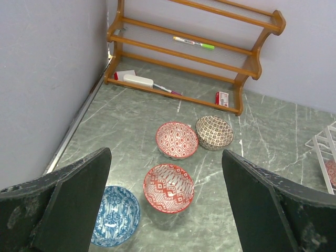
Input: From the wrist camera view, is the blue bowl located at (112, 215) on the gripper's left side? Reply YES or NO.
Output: YES
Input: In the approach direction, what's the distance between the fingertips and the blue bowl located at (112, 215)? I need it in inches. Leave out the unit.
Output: 2.4
